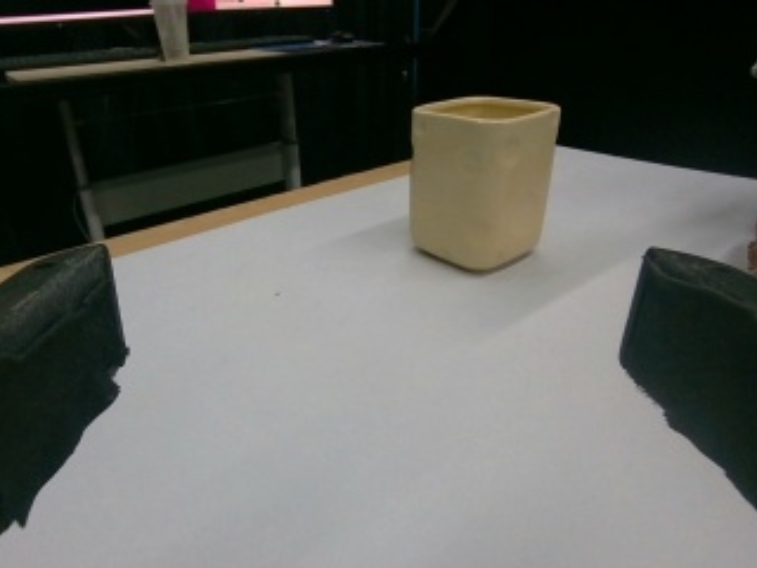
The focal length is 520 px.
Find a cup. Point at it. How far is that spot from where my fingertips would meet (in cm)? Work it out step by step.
Where the fingertips would meet: pixel (381, 293), depth ≈ 11.2 cm
Cup: pixel (483, 136), depth ≈ 32.6 cm
Forward = object depth − fingertip depth = 32.6 − 11.2 = 21.4 cm
Right of the fingertips ≈ 8.4 cm
Down from the fingertips ≈ -9.6 cm
Total distance = √(forward² + right² + down²) = √(21.4² + 8.4² + (-9.6)²) = 24.9 cm
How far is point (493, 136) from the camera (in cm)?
32.4
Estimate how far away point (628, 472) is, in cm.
21.7
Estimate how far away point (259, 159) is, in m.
1.955
